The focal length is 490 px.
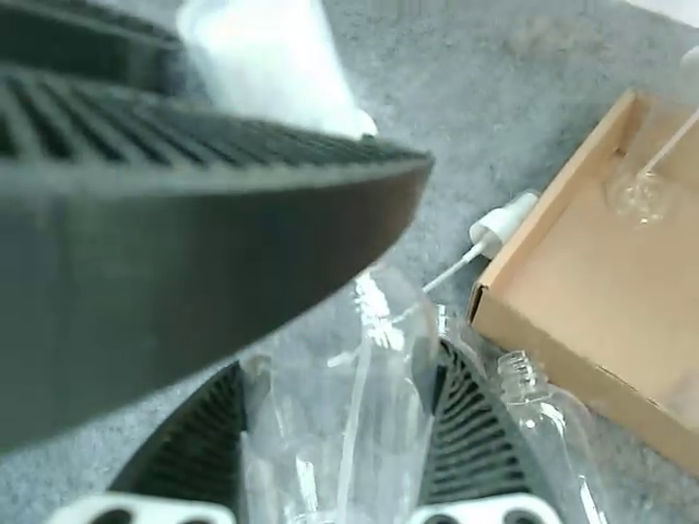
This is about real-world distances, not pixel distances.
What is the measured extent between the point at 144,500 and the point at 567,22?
40.6 cm

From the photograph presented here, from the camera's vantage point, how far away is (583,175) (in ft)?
0.90

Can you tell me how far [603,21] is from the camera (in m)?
0.36

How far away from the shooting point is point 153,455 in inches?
3.24

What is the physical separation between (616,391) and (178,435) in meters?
0.18

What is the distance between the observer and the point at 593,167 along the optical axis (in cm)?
28.0

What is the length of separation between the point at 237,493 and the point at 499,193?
0.796 ft

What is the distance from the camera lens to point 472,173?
0.30 metres

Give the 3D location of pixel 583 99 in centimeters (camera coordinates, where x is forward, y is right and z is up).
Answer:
(32.4, 14.5, 10.6)

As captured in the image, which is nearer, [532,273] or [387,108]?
[532,273]

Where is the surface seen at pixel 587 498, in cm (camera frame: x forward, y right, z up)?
(20.6, 9.3, -9.8)

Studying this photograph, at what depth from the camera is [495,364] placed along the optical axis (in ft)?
0.78

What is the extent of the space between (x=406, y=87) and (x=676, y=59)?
0.18 metres

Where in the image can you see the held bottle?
(352, 460)

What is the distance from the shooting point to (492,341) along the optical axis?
0.782 ft

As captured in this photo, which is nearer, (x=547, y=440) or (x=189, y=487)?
(x=189, y=487)

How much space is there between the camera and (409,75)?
0.35m

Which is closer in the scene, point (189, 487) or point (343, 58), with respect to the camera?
point (189, 487)
